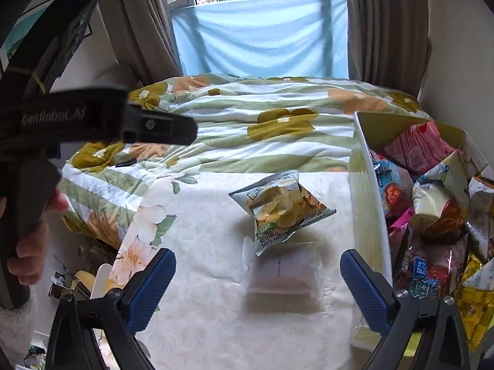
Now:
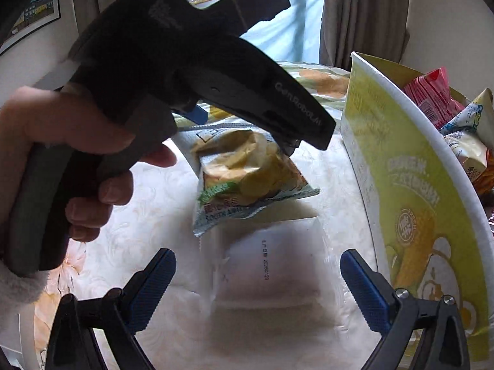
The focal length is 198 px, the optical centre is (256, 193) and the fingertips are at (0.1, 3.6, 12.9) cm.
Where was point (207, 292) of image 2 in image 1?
[244, 282]
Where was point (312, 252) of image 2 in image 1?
[306, 262]
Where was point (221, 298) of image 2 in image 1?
[252, 286]
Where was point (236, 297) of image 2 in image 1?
[260, 286]
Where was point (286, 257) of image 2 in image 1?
[291, 264]
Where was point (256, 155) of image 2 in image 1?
[283, 202]
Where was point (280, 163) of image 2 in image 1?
[300, 202]
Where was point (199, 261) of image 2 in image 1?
[241, 263]
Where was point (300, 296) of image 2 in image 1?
[297, 288]
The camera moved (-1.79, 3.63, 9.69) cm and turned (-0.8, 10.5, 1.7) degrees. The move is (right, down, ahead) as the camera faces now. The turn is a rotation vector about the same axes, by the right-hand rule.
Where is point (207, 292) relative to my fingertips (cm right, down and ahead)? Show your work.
In image 1: (244, 282)
Lens distortion: significant, but it mostly cancels in the depth
With the camera's turn undone = (244, 282) rotated by (0.8, -10.5, -1.7) degrees = (210, 282)
Parallax in y = 282 - 292 = -10 px
Pixels from centre = 282 - 193 = 89 px
Depth = (focal length * move down - pixels from centre * move ahead) / parallax = (198 * 3.63 - 89 * 9.69) / (-10) = (718.74 - 862.41) / (-10) = -143.67 / (-10) = 14.4 cm
Right of the camera: about -4.0 cm
Down from the camera: about 8.1 cm
Offset = (right, down, depth) - fingertips = (-4.0, 8.1, 14.4) - (0.1, 3.6, 12.9) = (-4.1, 4.5, 1.5) cm
If I closed now, would that point be between the fingertips? no
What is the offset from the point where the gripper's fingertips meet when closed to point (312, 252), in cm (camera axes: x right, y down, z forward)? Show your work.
In image 1: (306, 262)
Lens distortion: too large to triangulate
Depth by eye: about 12.9 cm
Right of the camera: about 3.9 cm
Down from the camera: about 4.1 cm
Offset = (right, down, depth) - fingertips = (3.9, 4.1, 12.9) - (0.1, 3.6, 12.9) = (3.8, 0.5, 0.0) cm
If I closed now, would that point be between the fingertips? maybe
